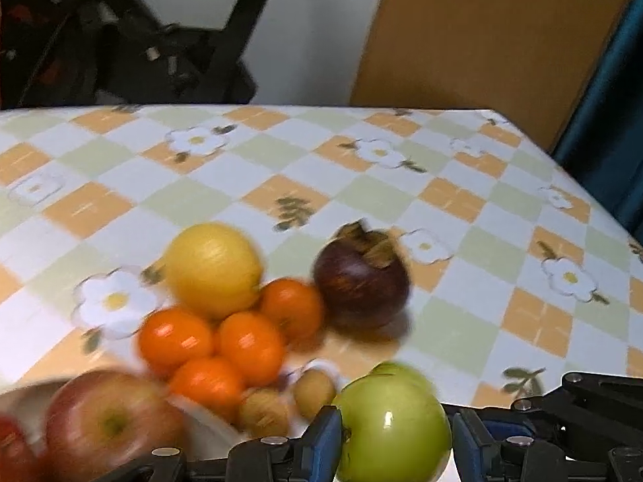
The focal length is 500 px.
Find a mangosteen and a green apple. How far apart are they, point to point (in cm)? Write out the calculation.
Mangosteen: at (362, 275), depth ≈ 27.8 cm
Green apple: at (392, 440), depth ≈ 14.7 cm
Difference across the image ≈ 6.0 cm
Depth difference = 27.8 − 14.7 = 13.1 cm
Straight-line distance = √(difference across the image² + depth difference²) = √(6.0² + 13.1²) = 14.4 cm
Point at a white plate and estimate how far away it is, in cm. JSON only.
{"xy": [207, 424], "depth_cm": 20.7}
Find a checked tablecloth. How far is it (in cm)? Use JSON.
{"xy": [471, 199], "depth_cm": 47.1}
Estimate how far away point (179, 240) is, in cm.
25.5
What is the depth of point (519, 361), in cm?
33.5
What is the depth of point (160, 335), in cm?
22.9
